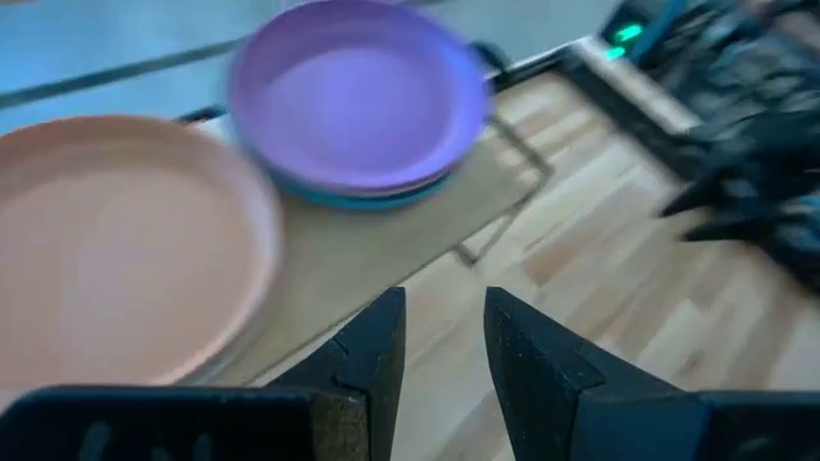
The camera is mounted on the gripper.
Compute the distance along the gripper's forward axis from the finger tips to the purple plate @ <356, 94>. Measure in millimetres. 253 mm.
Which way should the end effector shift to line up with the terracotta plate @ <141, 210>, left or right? Left.
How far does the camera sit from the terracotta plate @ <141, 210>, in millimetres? 278 mm.
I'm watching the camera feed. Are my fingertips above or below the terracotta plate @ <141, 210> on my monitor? Below.
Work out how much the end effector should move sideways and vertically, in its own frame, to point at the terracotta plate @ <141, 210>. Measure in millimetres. Left: 194 mm, then down: 25 mm.
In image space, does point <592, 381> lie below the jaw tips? Yes.
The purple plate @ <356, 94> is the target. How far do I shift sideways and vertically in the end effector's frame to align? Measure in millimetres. Left: 56 mm, then up: 47 mm.
